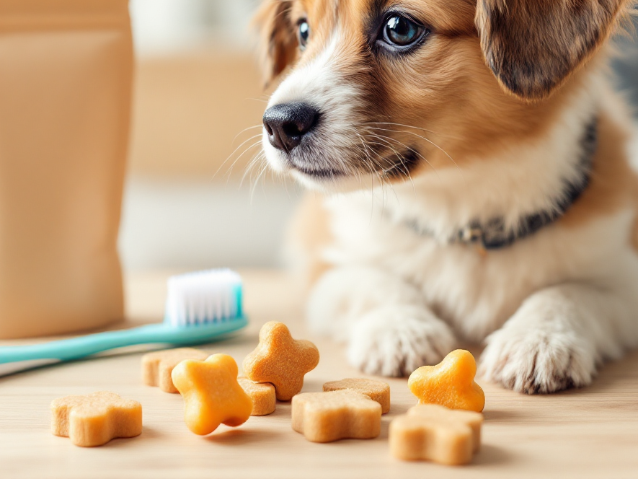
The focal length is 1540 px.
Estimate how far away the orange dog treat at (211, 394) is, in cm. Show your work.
Edges: (186, 359), (209, 433)
Actual span ≈ 3.0 cm
Span in the image = sqrt((209 - 186)^2 + (433 - 359)^2) = 77 px
Distance = focal length * actual span / span in the image = 1540 * 3.0 / 77 = 60.0 cm
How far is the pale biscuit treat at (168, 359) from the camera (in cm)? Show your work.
Edges: (141, 358), (205, 358)
Actual span ≈ 2.7 cm
Span in the image = 205 - 141 = 64 px
Distance = focal length * actual span / span in the image = 1540 * 2.7 / 64 = 65.0 cm
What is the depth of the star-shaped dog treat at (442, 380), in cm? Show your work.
Edges: (409, 389), (482, 389)
Actual span ≈ 2.9 cm
Span in the image = 482 - 409 = 73 px
Distance = focal length * actual span / span in the image = 1540 * 2.9 / 73 = 61.2 cm
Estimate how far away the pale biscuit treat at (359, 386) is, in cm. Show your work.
Edges: (323, 384), (389, 408)
Actual span ≈ 2.9 cm
Span in the image = sqrt((389 - 323)^2 + (408 - 384)^2) = 70 px
Distance = focal length * actual span / span in the image = 1540 * 2.9 / 70 = 63.8 cm
